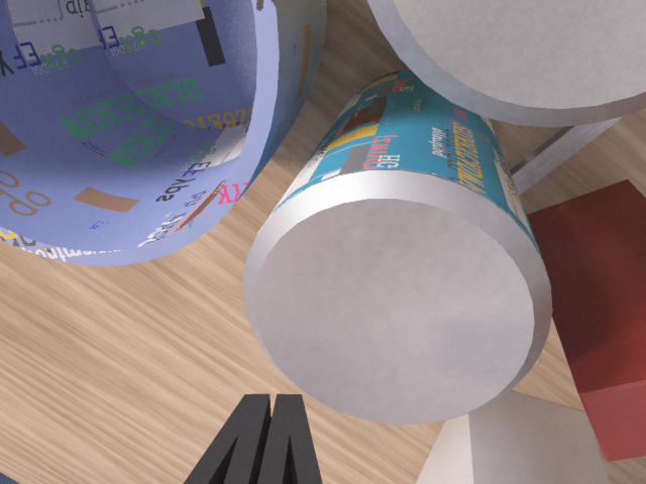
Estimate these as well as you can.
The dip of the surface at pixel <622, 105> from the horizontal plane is 45 deg.
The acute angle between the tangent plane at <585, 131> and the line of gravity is 90 deg.
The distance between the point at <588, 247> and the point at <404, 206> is 0.112 meters.
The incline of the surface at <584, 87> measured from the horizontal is 0 deg.
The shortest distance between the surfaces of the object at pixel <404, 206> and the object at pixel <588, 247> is 0.022 meters.
